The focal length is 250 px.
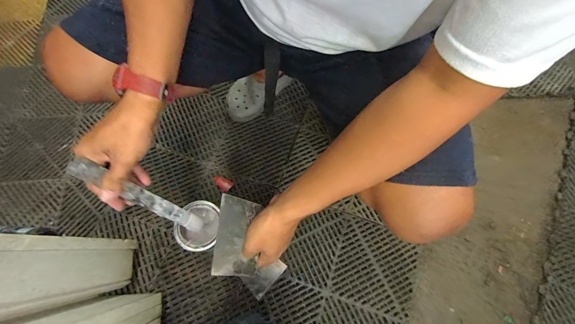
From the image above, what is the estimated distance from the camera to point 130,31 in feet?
1.05

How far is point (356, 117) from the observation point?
1.050 ft

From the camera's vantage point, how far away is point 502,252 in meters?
0.66

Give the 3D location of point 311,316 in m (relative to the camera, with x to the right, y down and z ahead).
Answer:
(0.055, 0.363, 0.597)

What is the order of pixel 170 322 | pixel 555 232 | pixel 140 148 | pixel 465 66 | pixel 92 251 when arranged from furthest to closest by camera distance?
pixel 555 232 → pixel 170 322 → pixel 92 251 → pixel 140 148 → pixel 465 66

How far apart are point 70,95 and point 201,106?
372mm

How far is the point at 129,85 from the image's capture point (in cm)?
33.3

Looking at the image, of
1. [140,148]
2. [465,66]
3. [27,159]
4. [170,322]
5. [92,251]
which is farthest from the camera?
[27,159]

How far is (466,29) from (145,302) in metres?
0.65

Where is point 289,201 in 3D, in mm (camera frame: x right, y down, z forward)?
(2, 53, 340)

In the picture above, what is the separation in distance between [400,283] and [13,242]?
71.7 centimetres

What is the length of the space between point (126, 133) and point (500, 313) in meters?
0.88

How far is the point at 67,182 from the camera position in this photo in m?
0.70

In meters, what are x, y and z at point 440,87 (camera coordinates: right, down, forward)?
(0.149, -0.072, 0.247)

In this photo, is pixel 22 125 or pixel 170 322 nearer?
pixel 170 322

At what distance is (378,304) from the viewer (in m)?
0.60

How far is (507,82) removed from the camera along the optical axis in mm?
215

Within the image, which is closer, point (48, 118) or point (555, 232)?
point (555, 232)

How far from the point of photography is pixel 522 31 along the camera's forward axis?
18.7 cm

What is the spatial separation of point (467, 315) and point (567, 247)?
30.1cm

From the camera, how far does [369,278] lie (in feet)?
2.04

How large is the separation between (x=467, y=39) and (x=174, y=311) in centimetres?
72.3

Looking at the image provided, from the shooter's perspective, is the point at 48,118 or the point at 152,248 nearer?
the point at 152,248
